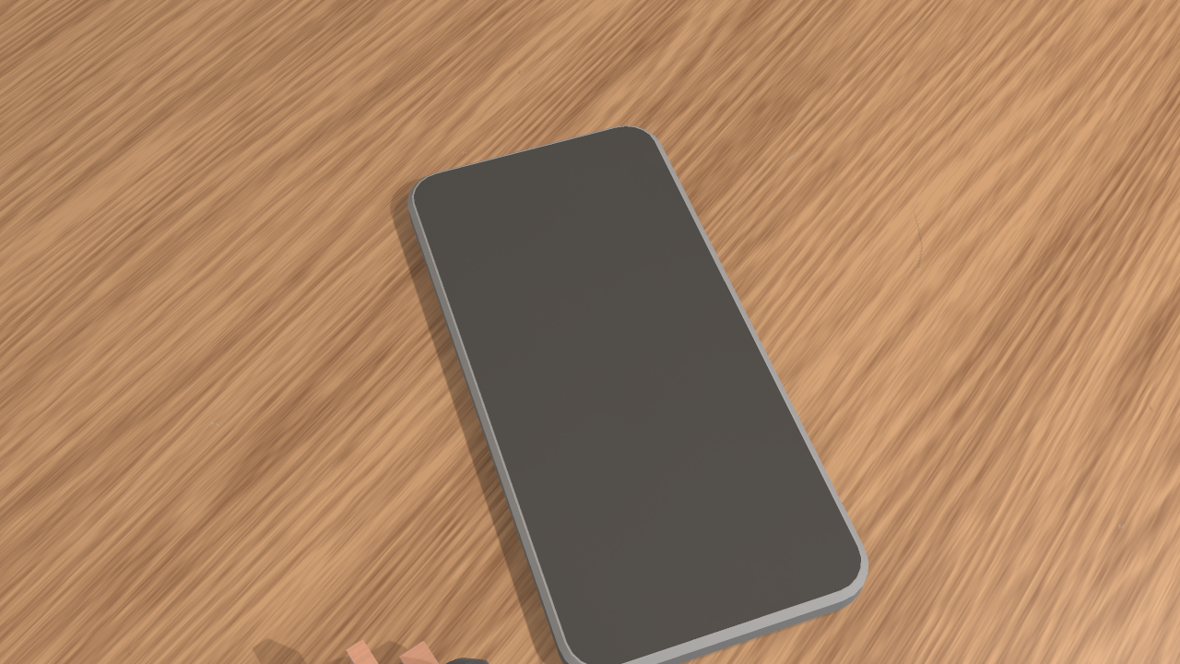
Q: Is the surface at (x=590, y=198) nearer to the point the photo was taken from than the surface at (x=559, y=568)?
A: No
Q: Work out which of the surface at (x=651, y=421) and the surface at (x=88, y=183) is closer to the camera.
A: The surface at (x=651, y=421)
Q: How far off is the surface at (x=88, y=183) from the phone at (x=630, y=405)?
A: Around 6.9 in
Q: Does the phone at (x=630, y=405) fall at a range of less than 16 in from the camera?
A: Yes
Q: The surface at (x=692, y=431) from the surface at (x=590, y=198), distance?
A: Around 3.1 in
